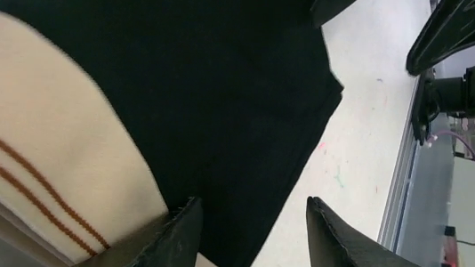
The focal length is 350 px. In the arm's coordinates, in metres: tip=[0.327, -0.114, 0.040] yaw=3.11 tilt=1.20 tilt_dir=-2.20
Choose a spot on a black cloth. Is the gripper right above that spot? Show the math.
Black cloth: at (186, 22)
Where the gripper would land: (214, 198)
Offset right in the image ≈ -0.020 m
Offset up in the image ≈ 0.075 m
Image right, in the arm's axes = (cos(yaw), sin(yaw)) = (cos(3.11), sin(3.11)) = (-1.000, 0.032)
Image up, in the arm's axes = (-sin(yaw), cos(yaw)) = (-0.032, -1.000)
Move = offset right × image right + offset up × image up = -0.020 × (-1.000, 0.032) + 0.075 × (-0.032, -1.000) = (0.018, -0.076) m
Goal = tip + move = (0.327, -0.114) + (0.018, -0.076) = (0.345, -0.190) m
Distance to move = √(0.018² + (-0.076)²) = 0.078 m
Lined up (within 0.02 m)? 0.078 ≥ 0.02, so no
